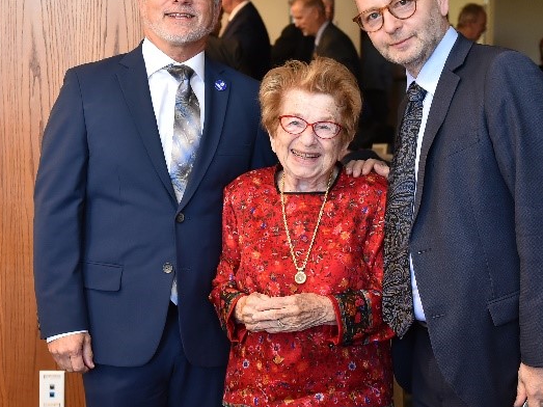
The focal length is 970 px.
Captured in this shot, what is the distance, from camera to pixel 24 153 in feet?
10.4

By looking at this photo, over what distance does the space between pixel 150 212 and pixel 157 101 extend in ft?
1.03

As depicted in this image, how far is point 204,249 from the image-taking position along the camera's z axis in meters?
2.54

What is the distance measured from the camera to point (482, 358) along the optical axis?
2.14 m

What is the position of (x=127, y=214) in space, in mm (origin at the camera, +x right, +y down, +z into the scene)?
(-374, 28, 2517)

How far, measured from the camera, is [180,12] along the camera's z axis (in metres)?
2.51

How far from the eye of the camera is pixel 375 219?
2.39 metres

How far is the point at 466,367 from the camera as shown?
2148 millimetres

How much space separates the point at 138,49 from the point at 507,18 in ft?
36.9

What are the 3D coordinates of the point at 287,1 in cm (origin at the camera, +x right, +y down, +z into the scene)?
(17, -222, 1057)

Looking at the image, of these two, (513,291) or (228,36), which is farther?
(228,36)

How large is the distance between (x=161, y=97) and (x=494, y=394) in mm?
1160

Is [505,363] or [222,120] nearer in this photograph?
[505,363]

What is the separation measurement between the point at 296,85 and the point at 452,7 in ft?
38.9

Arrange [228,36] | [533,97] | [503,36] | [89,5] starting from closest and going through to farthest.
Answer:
[533,97], [89,5], [228,36], [503,36]

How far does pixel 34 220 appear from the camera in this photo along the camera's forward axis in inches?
97.9

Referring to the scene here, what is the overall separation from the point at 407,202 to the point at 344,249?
0.20 metres

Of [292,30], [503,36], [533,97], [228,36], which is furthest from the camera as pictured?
[503,36]

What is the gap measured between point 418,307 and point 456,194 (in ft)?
1.03

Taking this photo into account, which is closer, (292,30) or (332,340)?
(332,340)

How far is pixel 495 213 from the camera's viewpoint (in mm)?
2111

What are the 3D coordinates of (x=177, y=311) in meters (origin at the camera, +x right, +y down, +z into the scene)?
(-0.25, 0.29, 2.58)

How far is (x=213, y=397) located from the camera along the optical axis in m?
2.64
